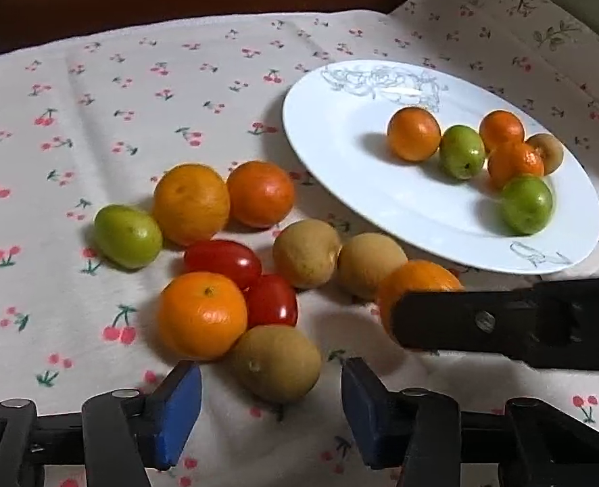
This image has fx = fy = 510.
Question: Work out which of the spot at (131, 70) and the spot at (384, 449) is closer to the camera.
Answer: The spot at (384, 449).

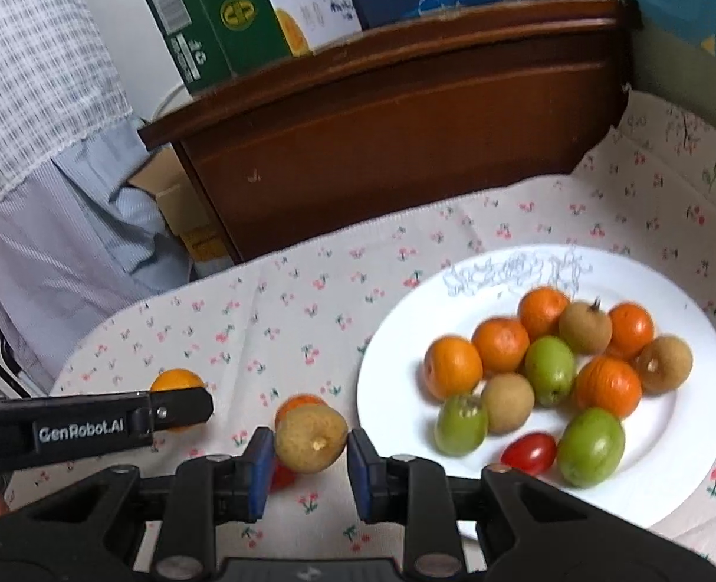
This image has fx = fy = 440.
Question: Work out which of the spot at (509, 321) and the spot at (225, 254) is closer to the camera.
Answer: The spot at (509, 321).

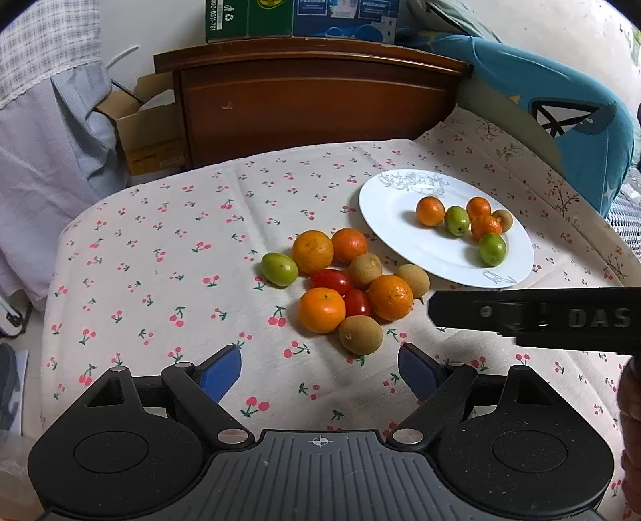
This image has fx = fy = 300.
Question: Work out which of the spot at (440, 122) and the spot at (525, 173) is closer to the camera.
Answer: The spot at (525, 173).

